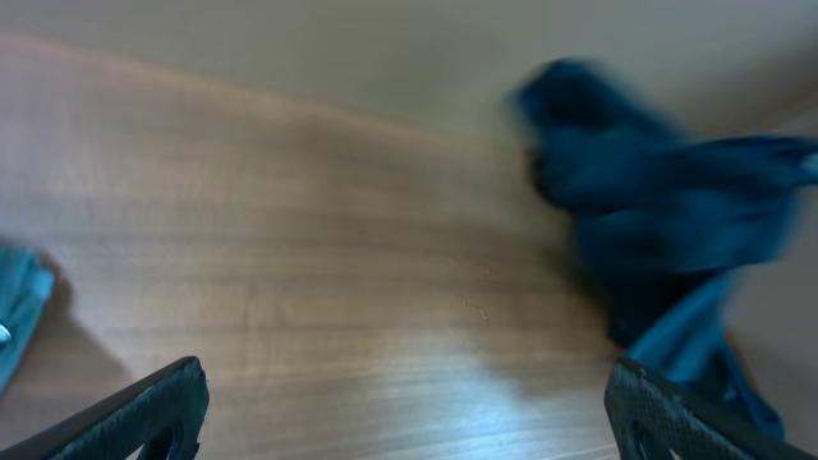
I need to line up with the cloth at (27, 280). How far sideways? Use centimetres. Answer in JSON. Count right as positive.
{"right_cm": -30.3}

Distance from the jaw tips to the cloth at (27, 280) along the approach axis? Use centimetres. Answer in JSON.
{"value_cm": 20.3}

